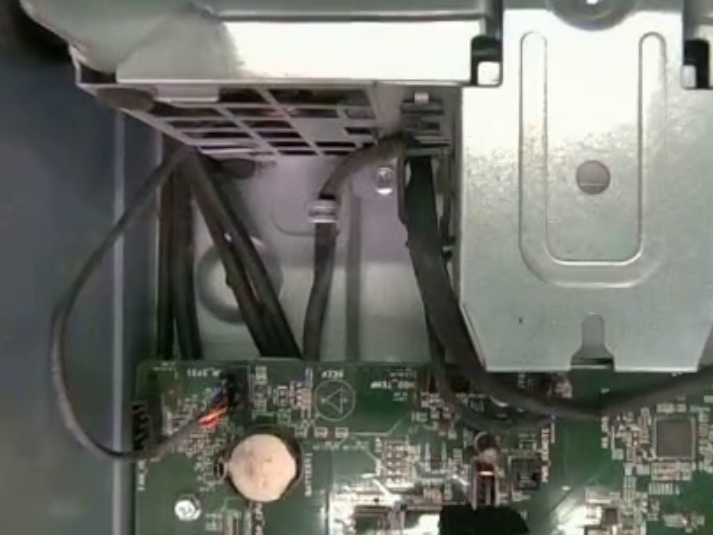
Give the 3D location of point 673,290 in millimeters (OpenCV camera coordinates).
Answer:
(58, 4, 123)

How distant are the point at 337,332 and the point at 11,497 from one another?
0.328ft

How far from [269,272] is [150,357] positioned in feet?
0.15

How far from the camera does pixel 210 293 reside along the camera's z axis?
0.23 metres

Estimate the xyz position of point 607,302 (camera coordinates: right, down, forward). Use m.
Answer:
(0.046, 0.006, 0.124)

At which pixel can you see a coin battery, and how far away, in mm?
(262, 465), 208 mm

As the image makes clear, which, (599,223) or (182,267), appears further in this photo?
(182,267)

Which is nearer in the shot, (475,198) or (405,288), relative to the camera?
(475,198)

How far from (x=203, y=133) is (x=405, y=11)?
78 millimetres

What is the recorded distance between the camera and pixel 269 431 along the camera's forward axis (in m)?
0.21

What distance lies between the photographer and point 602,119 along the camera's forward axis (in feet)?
0.41

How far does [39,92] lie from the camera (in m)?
0.17

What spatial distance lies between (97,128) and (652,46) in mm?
145

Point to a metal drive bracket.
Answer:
[586,136]

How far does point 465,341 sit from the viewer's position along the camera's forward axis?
0.457 feet

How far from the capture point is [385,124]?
167 millimetres

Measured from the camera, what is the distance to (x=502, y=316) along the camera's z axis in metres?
0.13

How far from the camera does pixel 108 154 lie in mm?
204

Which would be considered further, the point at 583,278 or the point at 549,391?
the point at 549,391
